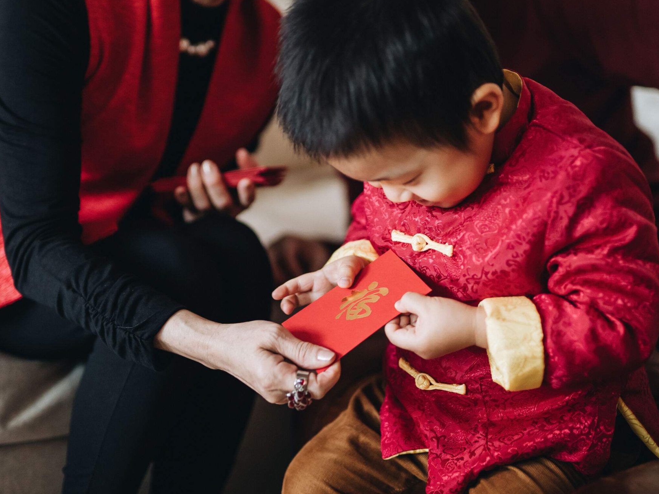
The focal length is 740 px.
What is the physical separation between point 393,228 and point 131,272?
331 millimetres

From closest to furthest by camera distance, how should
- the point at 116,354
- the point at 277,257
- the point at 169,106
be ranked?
the point at 116,354 → the point at 169,106 → the point at 277,257

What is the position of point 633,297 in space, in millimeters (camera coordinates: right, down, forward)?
(260, 43, 652)

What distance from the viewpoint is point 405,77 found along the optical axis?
23.6 inches

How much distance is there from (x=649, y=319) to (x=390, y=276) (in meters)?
0.23

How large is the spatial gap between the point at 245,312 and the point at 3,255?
0.32 m

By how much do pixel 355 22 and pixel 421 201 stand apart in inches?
7.4

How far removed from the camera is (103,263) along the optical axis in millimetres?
793

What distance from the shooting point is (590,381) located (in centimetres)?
70

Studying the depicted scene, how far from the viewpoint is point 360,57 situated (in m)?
0.60

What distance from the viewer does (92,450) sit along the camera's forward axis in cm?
86

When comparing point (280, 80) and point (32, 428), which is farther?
point (32, 428)

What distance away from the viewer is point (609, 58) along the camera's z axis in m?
1.20

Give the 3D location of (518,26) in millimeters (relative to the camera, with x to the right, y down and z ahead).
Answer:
(321, -375, 1272)

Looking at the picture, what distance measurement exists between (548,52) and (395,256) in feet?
2.18

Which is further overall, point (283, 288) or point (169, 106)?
point (169, 106)

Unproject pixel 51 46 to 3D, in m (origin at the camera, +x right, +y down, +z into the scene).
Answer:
(-0.32, -0.23, 0.84)

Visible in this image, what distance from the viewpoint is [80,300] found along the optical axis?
77cm

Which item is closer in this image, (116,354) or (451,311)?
(451,311)

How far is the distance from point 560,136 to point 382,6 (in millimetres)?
212

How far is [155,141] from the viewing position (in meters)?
0.99

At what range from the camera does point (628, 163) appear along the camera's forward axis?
698mm

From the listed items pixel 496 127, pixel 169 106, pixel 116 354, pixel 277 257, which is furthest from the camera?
pixel 277 257
